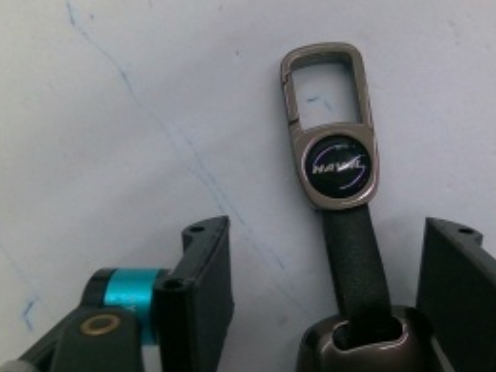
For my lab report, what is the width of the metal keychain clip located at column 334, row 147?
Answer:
0.020m
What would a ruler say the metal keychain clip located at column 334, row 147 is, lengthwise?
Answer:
0.041m
